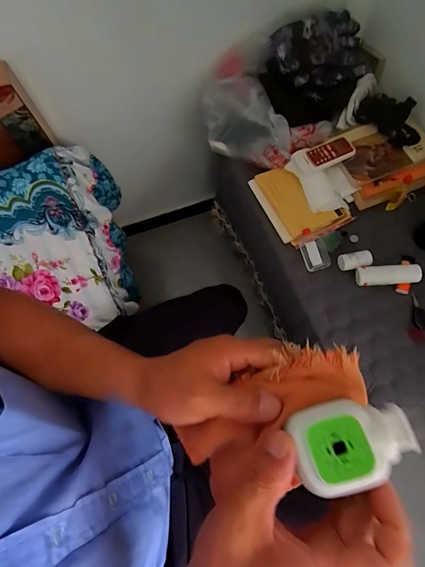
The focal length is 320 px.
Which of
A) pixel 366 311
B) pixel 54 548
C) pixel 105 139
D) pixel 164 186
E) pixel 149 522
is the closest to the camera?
pixel 54 548

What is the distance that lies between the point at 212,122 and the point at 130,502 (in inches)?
29.25

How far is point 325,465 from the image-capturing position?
19.9cm

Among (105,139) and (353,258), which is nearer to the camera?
(353,258)

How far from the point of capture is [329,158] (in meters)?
0.696

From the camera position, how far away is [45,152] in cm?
70.1

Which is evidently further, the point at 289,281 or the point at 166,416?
the point at 289,281

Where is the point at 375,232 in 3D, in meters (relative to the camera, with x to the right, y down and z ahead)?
(0.363, -0.113, 0.706)

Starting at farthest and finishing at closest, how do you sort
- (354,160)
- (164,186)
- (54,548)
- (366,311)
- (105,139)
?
1. (164,186)
2. (105,139)
3. (354,160)
4. (366,311)
5. (54,548)

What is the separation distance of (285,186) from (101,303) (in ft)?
1.586

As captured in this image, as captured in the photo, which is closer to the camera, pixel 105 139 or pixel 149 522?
pixel 149 522

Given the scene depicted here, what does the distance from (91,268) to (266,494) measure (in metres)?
0.584

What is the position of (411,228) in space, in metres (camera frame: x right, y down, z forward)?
(0.441, -0.122, 0.704)

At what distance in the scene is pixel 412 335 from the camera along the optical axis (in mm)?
618

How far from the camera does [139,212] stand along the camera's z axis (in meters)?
1.224

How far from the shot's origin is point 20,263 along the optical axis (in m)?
0.695

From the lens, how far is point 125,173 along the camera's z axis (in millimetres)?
1038

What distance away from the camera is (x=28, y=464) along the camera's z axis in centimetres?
22.7

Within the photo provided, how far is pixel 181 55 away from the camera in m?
0.714

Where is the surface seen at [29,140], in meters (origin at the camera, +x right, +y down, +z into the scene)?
(-0.427, -0.334, 0.737)

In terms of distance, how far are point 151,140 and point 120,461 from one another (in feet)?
2.809

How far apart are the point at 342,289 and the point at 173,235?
824 millimetres

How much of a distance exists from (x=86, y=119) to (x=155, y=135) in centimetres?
19.2
